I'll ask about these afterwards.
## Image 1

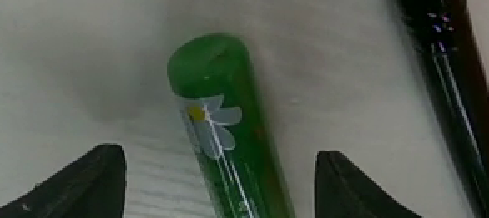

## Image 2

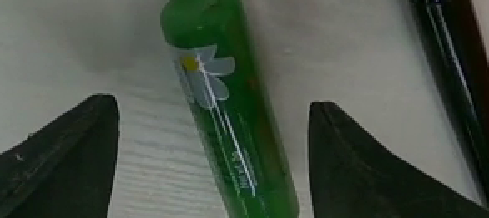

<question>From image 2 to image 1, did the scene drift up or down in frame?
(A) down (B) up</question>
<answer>(A) down</answer>
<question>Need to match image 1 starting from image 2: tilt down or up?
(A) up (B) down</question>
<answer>(A) up</answer>
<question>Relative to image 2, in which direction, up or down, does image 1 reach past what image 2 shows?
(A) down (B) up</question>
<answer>(B) up</answer>
